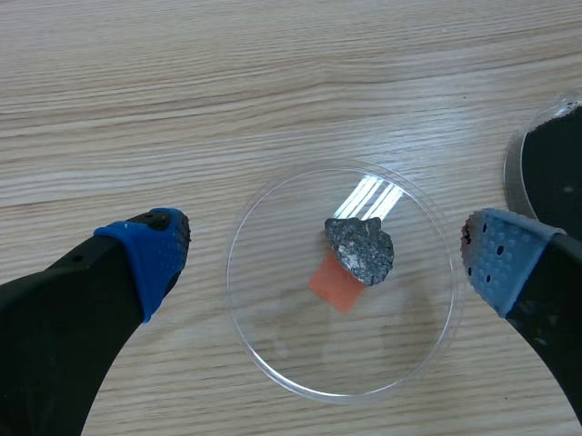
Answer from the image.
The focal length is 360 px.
The spot at (x=294, y=369) has a depth from the camera of 140 millimeters.
The spot at (x=437, y=411) is at a depth of 137 millimeters.
The grey stone at (x=360, y=252) has a depth from the camera of 133 millimeters.
